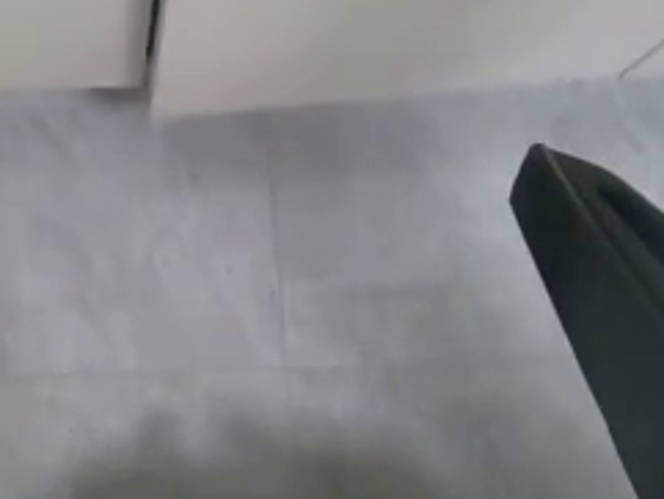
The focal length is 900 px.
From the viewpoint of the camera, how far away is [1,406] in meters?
0.689

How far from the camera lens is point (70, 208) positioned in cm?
72.0

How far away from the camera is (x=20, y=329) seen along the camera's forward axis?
2.290 ft

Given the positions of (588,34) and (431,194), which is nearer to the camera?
(588,34)

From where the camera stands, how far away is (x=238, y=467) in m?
0.738

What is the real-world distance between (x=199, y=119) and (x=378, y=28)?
0.777 feet

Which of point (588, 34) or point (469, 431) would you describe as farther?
point (469, 431)

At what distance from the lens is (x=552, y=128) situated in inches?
33.62

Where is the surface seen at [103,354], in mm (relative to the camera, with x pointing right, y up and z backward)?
(-184, -85, -716)

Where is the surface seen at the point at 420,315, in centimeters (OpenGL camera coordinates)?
(6.8, -5.5, -79.2)

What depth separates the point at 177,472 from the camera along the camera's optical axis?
2.376 feet

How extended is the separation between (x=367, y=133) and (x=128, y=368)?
285 millimetres

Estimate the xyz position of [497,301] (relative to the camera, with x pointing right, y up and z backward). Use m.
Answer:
(0.132, -0.043, -0.812)

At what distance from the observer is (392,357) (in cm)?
78.4

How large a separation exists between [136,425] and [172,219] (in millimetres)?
171

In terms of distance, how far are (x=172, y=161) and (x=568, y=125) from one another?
0.353 m

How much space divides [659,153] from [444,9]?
394mm

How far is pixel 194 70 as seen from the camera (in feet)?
1.909

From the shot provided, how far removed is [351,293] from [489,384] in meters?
0.138

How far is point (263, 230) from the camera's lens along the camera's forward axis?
763 millimetres
